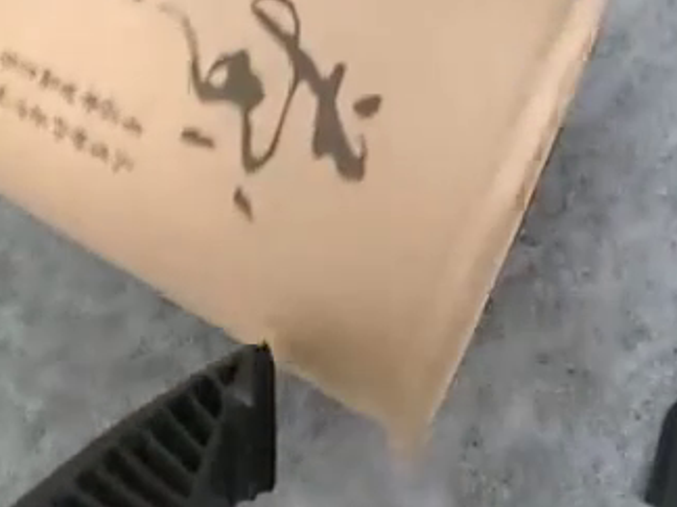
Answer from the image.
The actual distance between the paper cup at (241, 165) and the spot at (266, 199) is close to 0.5 cm.
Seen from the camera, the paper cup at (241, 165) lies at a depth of 11.1 cm.
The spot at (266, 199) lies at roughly 11.1 cm from the camera.
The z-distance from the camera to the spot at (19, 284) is 18.0 cm.
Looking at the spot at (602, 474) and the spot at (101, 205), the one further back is the spot at (602, 474).
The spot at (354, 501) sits 17.4 cm from the camera.
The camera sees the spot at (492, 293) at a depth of 17.2 cm.
